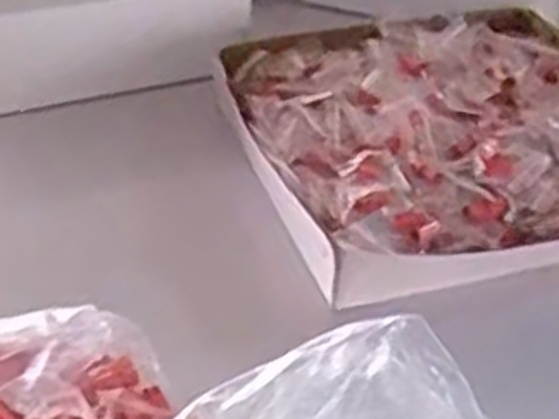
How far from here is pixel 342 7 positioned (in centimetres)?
119.9

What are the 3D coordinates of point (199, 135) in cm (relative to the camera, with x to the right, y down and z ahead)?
(-8.0, -7.5, 102.6)

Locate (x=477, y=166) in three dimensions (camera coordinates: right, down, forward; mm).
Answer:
(154, -34, 796)

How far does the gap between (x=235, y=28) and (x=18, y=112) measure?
234 mm

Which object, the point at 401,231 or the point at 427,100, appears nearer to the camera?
the point at 401,231

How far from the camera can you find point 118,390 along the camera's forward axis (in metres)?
0.65

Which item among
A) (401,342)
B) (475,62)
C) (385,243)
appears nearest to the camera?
(401,342)

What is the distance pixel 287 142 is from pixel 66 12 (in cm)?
30.3

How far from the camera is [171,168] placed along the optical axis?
39.54 inches

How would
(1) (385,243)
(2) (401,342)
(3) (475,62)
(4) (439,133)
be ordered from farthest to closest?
(3) (475,62) → (4) (439,133) → (1) (385,243) → (2) (401,342)

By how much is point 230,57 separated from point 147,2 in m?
0.11

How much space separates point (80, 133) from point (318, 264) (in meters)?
0.34

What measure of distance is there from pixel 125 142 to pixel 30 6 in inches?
6.39

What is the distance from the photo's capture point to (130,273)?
33.43 inches

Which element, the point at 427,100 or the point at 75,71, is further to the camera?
the point at 75,71

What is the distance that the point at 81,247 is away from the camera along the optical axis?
91.4cm

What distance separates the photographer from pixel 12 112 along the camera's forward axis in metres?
1.01

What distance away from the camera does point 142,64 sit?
3.398 ft

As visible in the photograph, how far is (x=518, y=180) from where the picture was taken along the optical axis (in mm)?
787

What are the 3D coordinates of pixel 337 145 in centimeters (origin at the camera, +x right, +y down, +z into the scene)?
(4.8, -5.3, 84.5)

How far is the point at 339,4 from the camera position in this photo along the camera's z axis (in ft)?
3.95

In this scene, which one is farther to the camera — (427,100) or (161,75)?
(161,75)

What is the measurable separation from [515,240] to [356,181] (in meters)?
0.13
